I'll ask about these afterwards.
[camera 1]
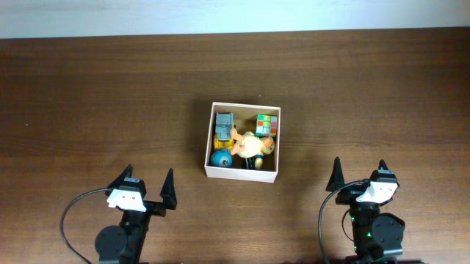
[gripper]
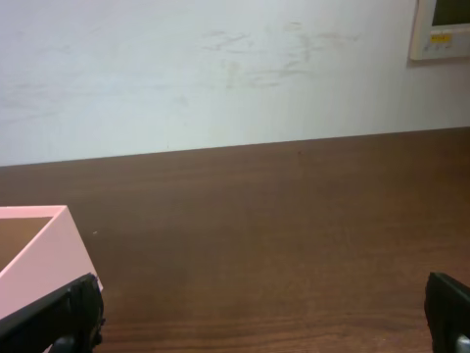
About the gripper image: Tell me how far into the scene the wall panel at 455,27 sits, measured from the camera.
approx. 537 mm

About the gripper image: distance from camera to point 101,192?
approx. 517 mm

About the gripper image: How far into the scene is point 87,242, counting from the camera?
approx. 406 mm

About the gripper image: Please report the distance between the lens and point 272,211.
approx. 427 mm

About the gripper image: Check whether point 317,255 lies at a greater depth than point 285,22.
no

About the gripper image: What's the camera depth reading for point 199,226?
approx. 413 mm

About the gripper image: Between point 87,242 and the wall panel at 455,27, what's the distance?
approx. 684 mm

